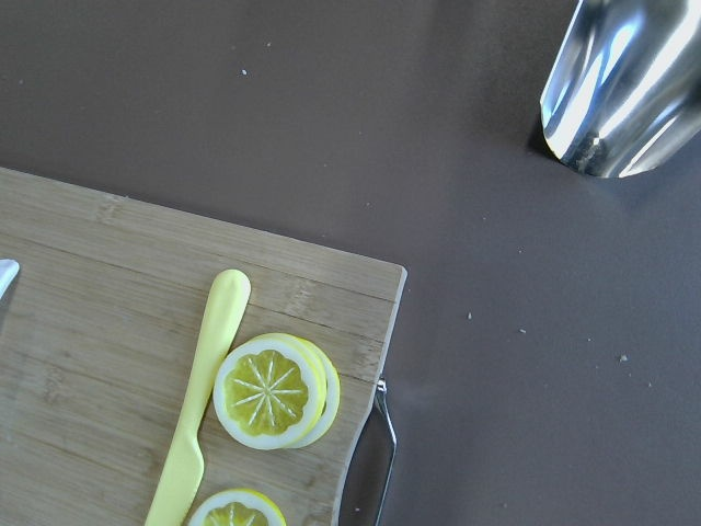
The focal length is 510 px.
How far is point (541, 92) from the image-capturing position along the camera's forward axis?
0.953 feet

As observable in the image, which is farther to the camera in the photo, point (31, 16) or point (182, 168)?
point (31, 16)

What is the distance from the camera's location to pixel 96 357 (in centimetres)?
30.0

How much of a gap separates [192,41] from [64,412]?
0.247 metres

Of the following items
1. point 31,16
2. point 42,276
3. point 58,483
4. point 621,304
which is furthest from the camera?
point 31,16

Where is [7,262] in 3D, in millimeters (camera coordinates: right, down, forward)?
(-215, 1, 315)

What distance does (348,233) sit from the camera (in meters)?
0.300

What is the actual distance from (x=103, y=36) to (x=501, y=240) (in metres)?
0.299

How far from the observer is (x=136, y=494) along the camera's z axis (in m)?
0.285

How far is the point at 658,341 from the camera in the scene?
0.867ft

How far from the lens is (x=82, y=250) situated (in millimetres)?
312

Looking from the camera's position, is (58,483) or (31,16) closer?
(58,483)

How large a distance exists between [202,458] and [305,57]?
247 millimetres

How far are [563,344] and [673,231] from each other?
0.274ft

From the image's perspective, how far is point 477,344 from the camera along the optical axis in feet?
0.919

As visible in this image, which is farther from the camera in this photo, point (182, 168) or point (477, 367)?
point (182, 168)

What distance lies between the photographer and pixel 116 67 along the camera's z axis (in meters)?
0.344

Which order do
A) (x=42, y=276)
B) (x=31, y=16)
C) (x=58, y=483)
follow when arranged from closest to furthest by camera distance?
1. (x=58, y=483)
2. (x=42, y=276)
3. (x=31, y=16)

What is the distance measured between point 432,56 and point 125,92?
204mm

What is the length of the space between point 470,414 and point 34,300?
27.0 centimetres

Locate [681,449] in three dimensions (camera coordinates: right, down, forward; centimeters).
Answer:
(16.8, 9.6, 25.6)

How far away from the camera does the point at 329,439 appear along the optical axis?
271 millimetres

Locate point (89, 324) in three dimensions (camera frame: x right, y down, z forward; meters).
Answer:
(-0.158, 0.038, 0.304)
